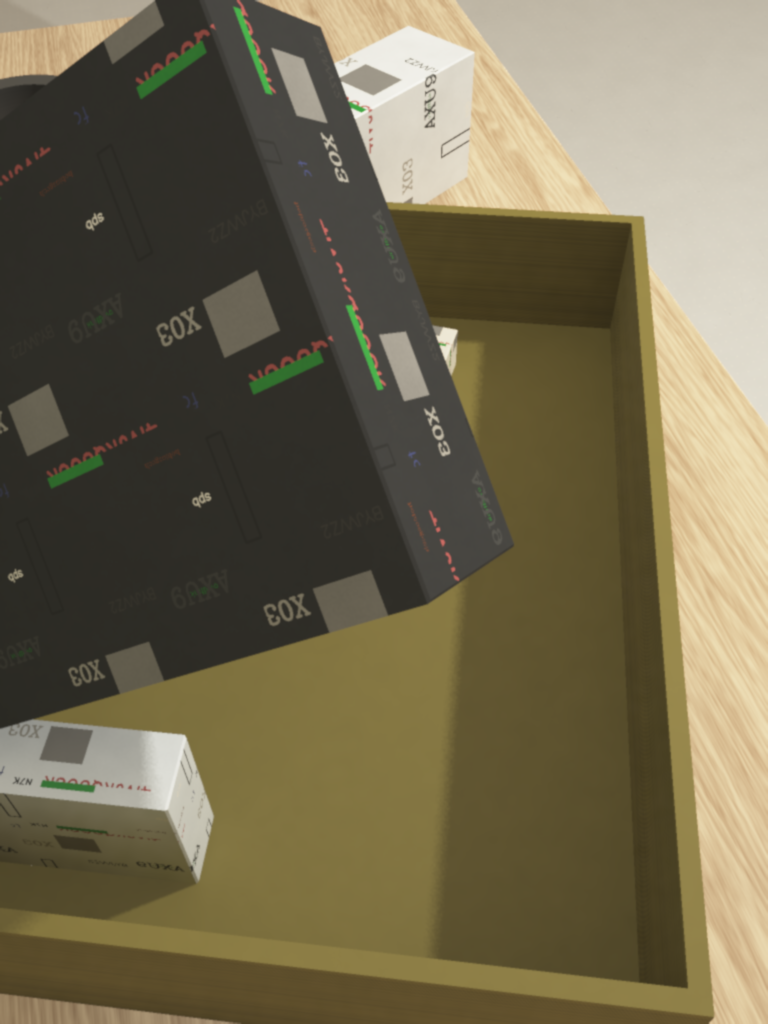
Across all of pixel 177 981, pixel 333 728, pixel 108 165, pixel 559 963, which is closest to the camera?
pixel 108 165

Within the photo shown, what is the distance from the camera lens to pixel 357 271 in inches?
10.25

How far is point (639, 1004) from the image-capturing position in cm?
29.1

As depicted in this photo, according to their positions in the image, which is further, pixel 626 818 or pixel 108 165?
pixel 626 818

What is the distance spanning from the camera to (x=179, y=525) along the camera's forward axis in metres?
0.272

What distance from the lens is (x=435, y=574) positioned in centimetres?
24.7

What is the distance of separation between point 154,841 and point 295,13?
0.758 metres

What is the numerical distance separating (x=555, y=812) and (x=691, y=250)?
1.599 metres

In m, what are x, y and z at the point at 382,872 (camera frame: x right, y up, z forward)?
(-0.001, -0.138, 0.389)

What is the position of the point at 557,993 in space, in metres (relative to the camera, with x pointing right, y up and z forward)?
(0.050, -0.139, 0.293)

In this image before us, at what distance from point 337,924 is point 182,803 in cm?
7.8

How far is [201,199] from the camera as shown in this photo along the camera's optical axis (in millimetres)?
247

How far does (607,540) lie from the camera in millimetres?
493

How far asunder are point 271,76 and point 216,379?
3.01 inches

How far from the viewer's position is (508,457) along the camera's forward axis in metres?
0.530

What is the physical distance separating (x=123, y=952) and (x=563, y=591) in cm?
25.2

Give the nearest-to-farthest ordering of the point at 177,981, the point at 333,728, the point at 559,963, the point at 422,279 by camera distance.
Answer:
the point at 177,981 → the point at 559,963 → the point at 333,728 → the point at 422,279

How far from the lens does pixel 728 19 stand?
7.889 ft

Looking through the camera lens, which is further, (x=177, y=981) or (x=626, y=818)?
(x=626, y=818)

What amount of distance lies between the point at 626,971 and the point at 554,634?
0.475 ft

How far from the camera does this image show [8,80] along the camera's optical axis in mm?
707

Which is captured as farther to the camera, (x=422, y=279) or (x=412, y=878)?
(x=422, y=279)

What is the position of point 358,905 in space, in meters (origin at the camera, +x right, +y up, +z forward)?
(-0.010, -0.148, 0.381)
